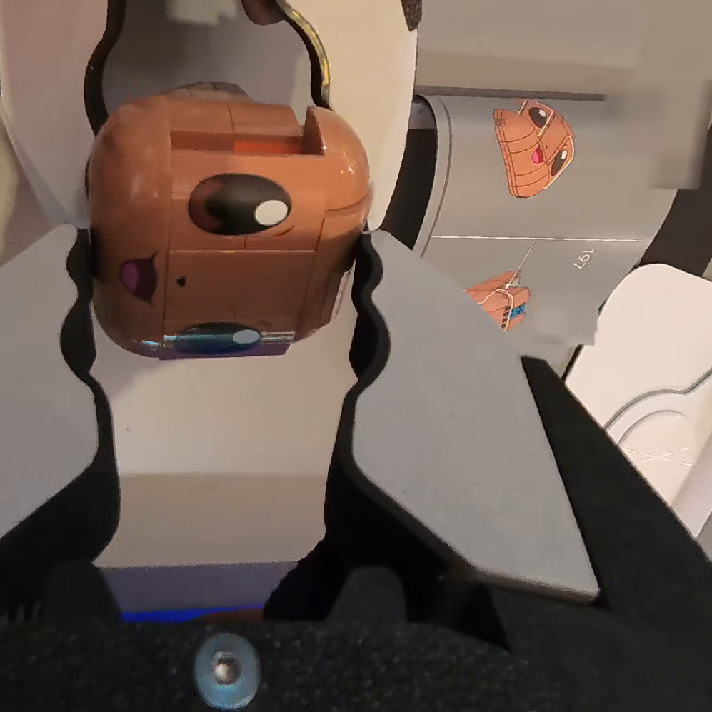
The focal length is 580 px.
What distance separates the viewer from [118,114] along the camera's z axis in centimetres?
10.5

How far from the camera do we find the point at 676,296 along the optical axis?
0.396m

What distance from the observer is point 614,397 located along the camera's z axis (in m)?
0.411

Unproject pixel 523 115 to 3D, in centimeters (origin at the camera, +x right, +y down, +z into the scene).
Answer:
(7.0, -10.9, 26.3)

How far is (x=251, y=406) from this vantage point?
31.6 cm

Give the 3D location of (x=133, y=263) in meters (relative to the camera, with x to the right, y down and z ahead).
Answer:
(-0.047, -0.020, 0.111)

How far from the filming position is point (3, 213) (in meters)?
0.224

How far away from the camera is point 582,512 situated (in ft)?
0.261

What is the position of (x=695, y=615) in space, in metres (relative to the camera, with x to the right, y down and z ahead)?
(0.032, 0.025, 0.073)

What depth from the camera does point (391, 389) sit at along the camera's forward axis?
0.089m

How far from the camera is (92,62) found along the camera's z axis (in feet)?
0.394

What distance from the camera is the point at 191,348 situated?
0.134m
